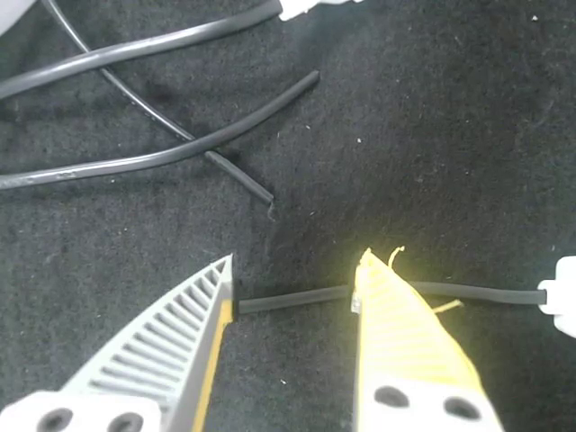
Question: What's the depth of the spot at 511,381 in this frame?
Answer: Around 15.0cm

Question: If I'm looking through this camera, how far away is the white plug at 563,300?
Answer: Around 14.3cm

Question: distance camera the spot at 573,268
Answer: Around 14.3cm

